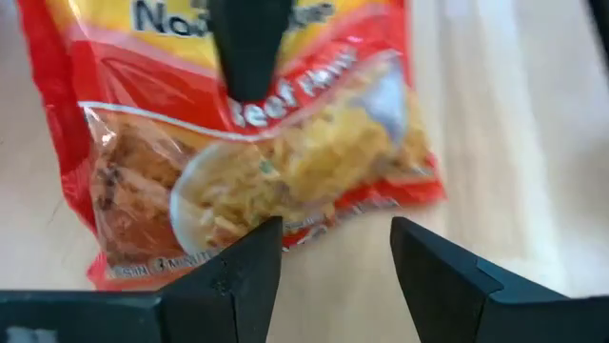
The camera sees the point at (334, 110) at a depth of 4.1 inches.
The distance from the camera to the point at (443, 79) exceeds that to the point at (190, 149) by 2.5 inches.
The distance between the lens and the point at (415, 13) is 6.9 inches.
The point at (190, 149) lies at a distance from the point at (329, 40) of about 2.3 inches.
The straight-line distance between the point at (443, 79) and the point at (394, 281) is 4.1 inches.
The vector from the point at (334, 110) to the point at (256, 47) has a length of 1.3 inches.
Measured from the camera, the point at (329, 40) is 4.1 inches away.
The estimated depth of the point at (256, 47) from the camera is 3.7 inches.
